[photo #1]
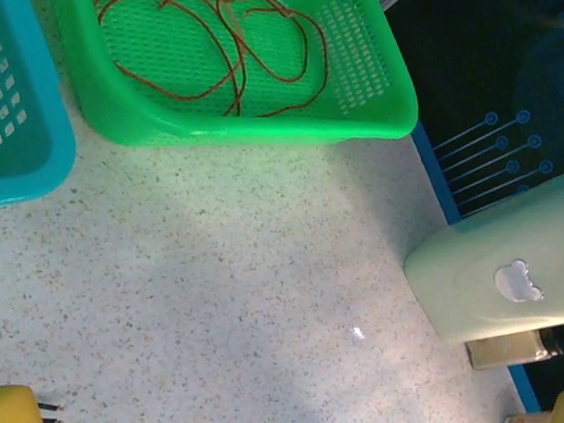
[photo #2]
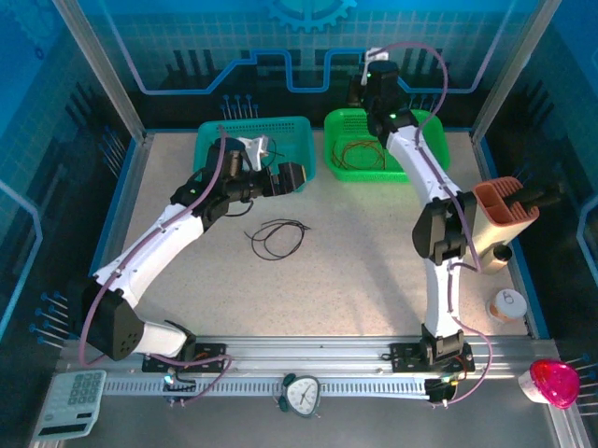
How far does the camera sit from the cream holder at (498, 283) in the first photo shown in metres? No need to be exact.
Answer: About 0.52 m
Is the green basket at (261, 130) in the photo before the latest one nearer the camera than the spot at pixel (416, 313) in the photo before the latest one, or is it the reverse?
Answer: The green basket at (261, 130) in the photo before the latest one
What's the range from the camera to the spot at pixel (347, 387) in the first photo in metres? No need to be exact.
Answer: About 0.47 m
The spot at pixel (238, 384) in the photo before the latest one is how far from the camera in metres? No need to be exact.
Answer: About 0.40 m
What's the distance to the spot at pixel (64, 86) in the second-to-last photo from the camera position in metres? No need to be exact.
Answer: About 0.40 m
